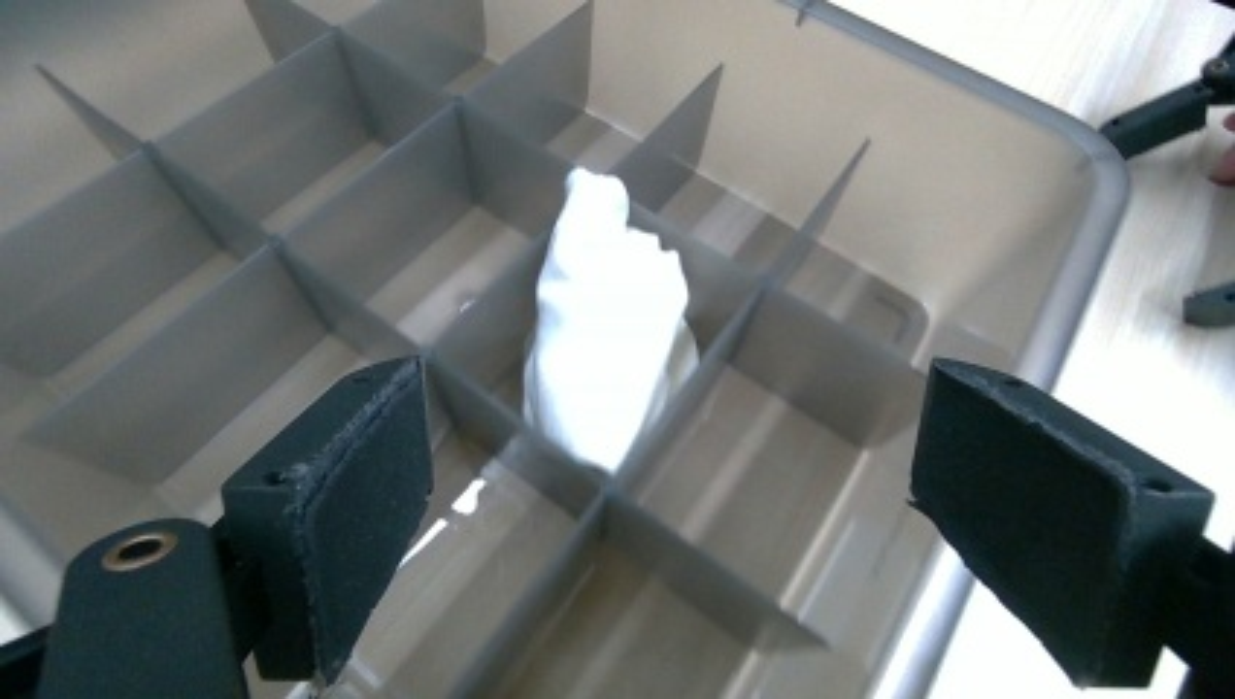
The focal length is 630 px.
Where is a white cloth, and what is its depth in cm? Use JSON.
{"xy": [616, 353], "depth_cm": 16.7}
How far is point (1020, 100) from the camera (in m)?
0.180
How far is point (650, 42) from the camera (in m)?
0.237
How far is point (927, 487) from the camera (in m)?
0.091
